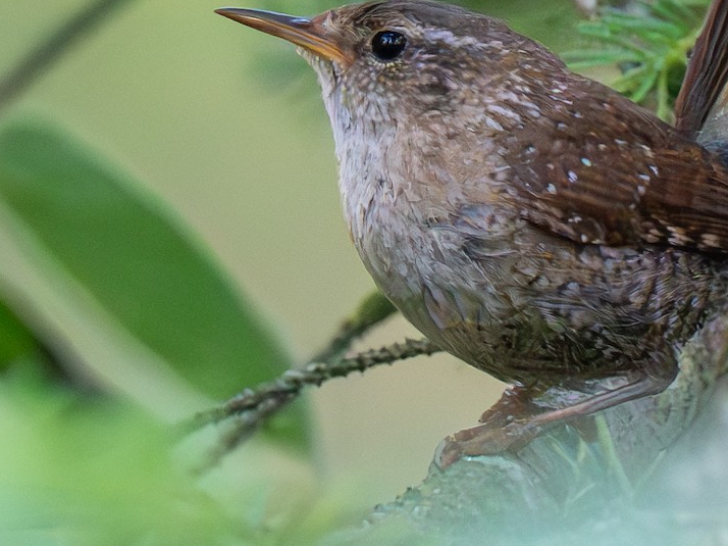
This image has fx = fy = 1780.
In reality, the thin twig at [307, 379] is 0.3 centimetres wide.
The real-world distance between the thin twig at [307, 379] and the green leaf at [135, 261] is approximately 9.4 centimetres.
Of the green leaf at [135, 261] and the thin twig at [307, 379], the camera is closer to the thin twig.
